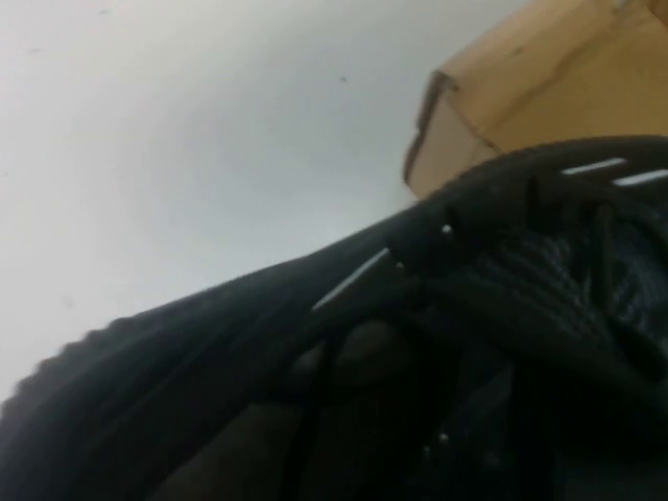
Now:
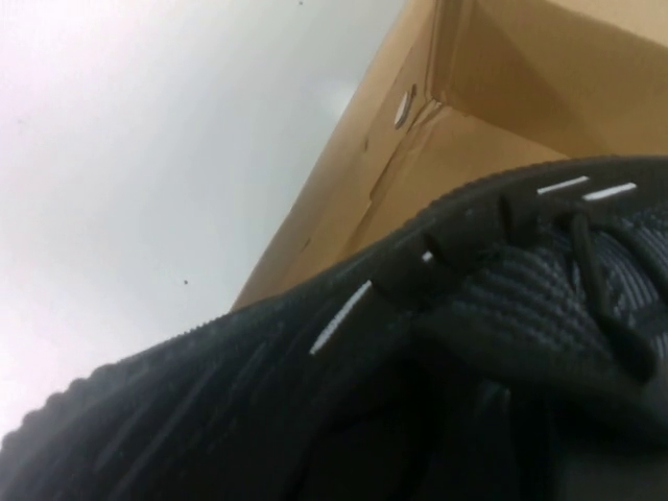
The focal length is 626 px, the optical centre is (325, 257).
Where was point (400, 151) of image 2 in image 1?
[590, 41]
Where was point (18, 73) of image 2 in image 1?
out of view
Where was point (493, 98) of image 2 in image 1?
out of view
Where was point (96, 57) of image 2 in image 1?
out of view
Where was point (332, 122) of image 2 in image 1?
out of view
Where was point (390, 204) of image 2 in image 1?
[560, 87]
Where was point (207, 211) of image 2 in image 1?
[378, 28]
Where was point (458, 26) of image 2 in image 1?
out of view
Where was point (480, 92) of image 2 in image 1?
out of view
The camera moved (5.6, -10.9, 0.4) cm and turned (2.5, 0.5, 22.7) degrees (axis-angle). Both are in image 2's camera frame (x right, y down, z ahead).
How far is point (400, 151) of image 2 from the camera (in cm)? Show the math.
Match in image 1: (590, 41)
Lens distortion: small
With the camera's turn undone = (590, 41) rotated by (-2.5, -0.5, -22.7) degrees = (483, -11)
Disparity in y = -11 − 151 = -162 px
Pixels from centre = -11 − 257 = -268 px
Depth = (focal length × move down − pixels from centre × move ahead) ÷ disparity = (626 × (-10.9) − (-268) × 0.4) ÷ (-162) = (-6823.4 − (-107.2)) ÷ (-162) = -6716.2 ÷ (-162) = 41.5 cm
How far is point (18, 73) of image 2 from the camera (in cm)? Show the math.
Match in image 1: out of view, so can't triangulate
Estimated depth ≈ 49.0 cm
